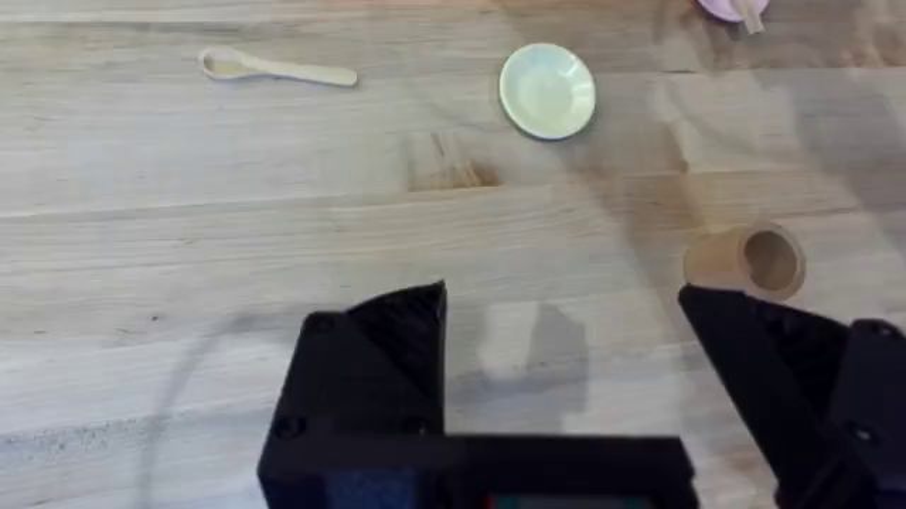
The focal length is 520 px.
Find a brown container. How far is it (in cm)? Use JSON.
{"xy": [746, 259], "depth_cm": 40.2}
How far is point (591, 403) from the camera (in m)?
0.388
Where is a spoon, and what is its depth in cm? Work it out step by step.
Pixel: (228, 64)
Edges: (199, 62), (349, 69)
Size in the image = √((349 − 199)² + (69 − 62)²) = 150 px
Actual size ≈ 10.6 cm
Depth = focal length × actual size / size in the image = 520 × 10.6 / 150 = 36.7 cm
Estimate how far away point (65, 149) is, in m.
0.346
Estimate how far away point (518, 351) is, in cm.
38.4
